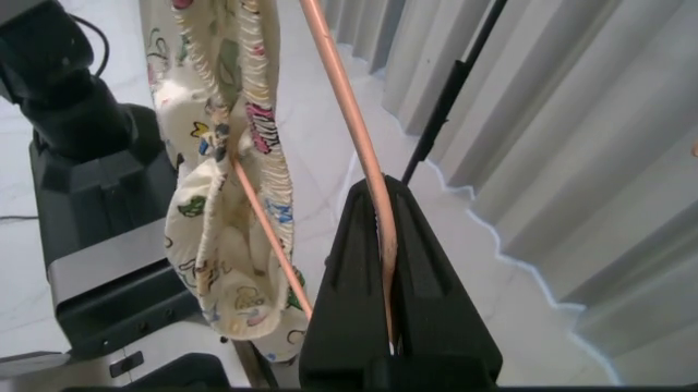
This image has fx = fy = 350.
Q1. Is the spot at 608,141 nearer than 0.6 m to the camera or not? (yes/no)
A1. No

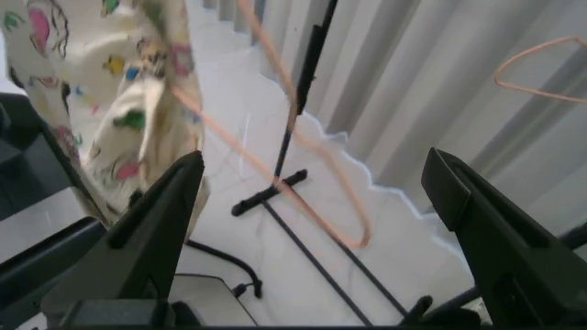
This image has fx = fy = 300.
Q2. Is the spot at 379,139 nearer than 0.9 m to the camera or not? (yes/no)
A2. No

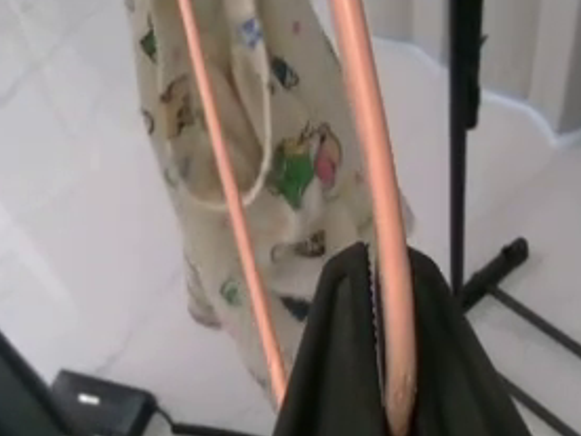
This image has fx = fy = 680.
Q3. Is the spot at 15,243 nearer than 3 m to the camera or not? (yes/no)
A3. Yes

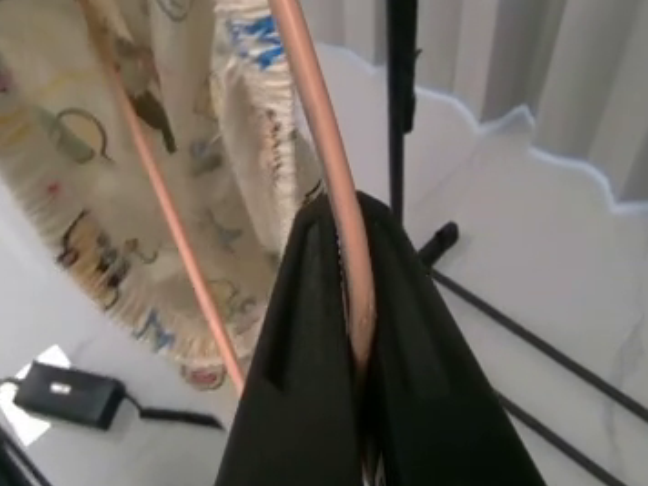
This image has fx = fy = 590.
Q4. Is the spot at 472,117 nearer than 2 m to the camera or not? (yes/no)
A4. Yes

